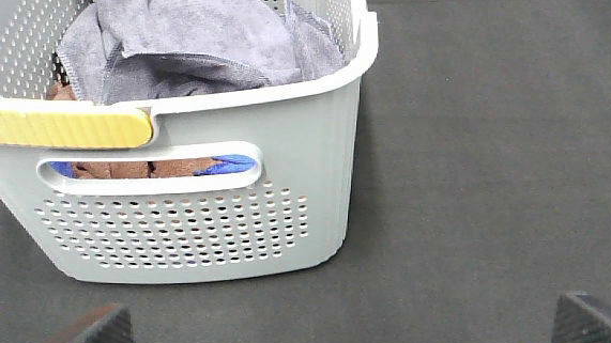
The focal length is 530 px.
Prompt: Suppose a toy car drives from the yellow strip straight to the photo's left side. Does it have to cross the middle of the photo?
Response: No.

Prompt: If you ran np.flipud on the photo, which side would the yellow strip appear on, right or left?
Response: Left.

